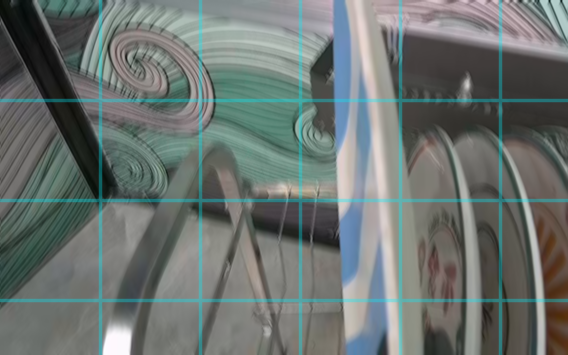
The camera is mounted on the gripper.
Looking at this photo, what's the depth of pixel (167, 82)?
686 mm
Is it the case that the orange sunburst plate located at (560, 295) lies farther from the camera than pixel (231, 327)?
no
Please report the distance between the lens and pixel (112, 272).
755 mm
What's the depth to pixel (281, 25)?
485 mm
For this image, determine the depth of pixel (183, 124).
734 mm
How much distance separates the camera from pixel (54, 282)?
761 mm
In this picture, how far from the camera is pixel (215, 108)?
680 mm
